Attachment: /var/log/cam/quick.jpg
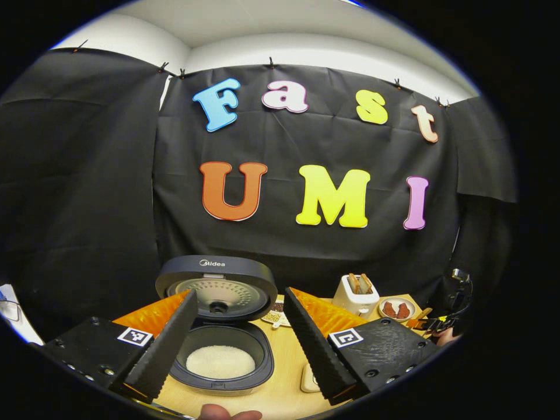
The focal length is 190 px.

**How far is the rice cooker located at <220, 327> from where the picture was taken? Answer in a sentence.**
In camera coordinates, the rice cooker located at <220, 327> has a depth of 34.0cm.

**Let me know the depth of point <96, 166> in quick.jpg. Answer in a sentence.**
From where the picture was taken, point <96, 166> in quick.jpg is about 45.3cm away.

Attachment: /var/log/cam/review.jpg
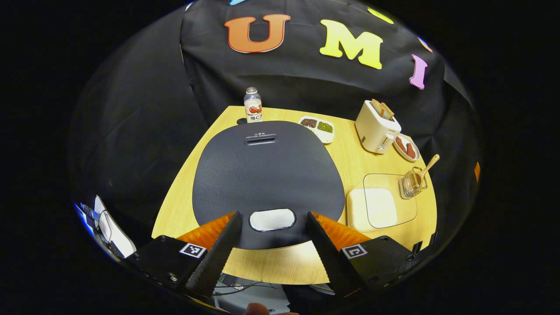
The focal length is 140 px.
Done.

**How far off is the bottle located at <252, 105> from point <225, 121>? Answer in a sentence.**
Point <225, 121> and the bottle located at <252, 105> sit about 22.1cm from each other.

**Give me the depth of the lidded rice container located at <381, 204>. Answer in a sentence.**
The camera is separated from the lidded rice container located at <381, 204> by 30.5cm.

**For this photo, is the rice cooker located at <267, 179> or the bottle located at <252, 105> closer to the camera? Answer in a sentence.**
Between the rice cooker located at <267, 179> and the bottle located at <252, 105>, the one more in the foreground is the rice cooker.

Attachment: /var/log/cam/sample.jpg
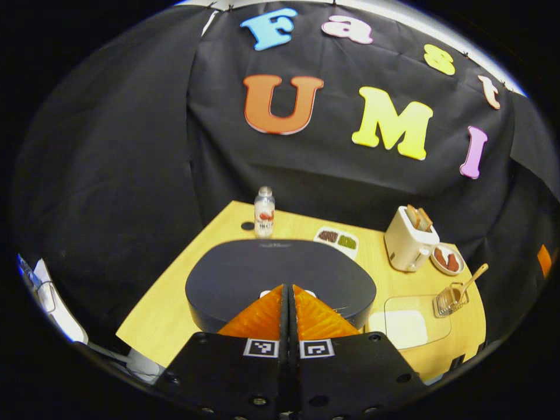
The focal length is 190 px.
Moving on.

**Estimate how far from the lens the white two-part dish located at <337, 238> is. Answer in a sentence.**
The white two-part dish located at <337, 238> lies at roughly 60.0cm from the camera.

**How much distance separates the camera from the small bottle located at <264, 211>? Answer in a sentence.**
The small bottle located at <264, 211> lies at roughly 51.4cm from the camera.

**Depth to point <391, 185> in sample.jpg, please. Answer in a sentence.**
The estimated depth of point <391, 185> in sample.jpg from the camera is 70.3cm.

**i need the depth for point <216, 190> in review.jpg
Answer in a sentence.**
The image puts point <216, 190> in review.jpg at a depth of 16.4cm.

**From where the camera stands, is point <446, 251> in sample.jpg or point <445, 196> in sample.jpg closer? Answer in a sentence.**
Of point <446, 251> in sample.jpg and point <445, 196> in sample.jpg, the camera is closer to point <446, 251> in sample.jpg.

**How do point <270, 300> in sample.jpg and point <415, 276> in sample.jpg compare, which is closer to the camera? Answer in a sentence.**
Of point <415, 276> in sample.jpg and point <270, 300> in sample.jpg, the one nearer the lens is point <270, 300> in sample.jpg.

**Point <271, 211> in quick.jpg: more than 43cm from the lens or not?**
yep

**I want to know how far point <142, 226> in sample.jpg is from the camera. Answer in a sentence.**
The image puts point <142, 226> in sample.jpg at a depth of 65.1cm.

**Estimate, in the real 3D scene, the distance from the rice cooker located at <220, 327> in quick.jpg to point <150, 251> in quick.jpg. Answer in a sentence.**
Going straight from the rice cooker located at <220, 327> in quick.jpg to point <150, 251> in quick.jpg covers 69.9cm.

